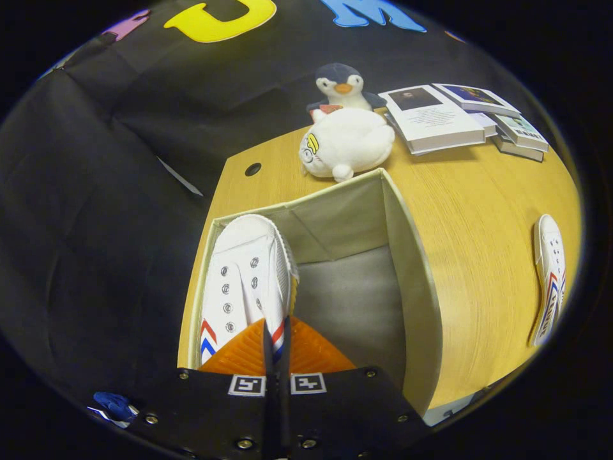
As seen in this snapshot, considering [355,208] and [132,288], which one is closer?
[355,208]

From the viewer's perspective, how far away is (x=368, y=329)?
254 millimetres

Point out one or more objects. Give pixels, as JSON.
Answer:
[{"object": "wooden desk", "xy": [488, 211]}]

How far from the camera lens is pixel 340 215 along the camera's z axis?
215mm

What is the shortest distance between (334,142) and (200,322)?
363mm

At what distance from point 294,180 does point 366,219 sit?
300 millimetres

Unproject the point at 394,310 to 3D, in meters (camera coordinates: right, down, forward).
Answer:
(0.126, 0.123, 0.251)

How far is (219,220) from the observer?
8.82 inches

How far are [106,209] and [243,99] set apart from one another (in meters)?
0.629

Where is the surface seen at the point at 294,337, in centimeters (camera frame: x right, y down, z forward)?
(-0.5, 7.1, 10.6)

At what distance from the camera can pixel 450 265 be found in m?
0.255

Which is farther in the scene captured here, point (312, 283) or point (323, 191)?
point (312, 283)

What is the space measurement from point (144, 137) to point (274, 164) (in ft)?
1.987

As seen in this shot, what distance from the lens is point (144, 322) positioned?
0.514 metres

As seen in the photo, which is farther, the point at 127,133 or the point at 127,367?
the point at 127,133

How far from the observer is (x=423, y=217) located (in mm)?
310

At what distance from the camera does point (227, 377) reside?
58 mm

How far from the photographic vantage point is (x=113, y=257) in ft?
1.543
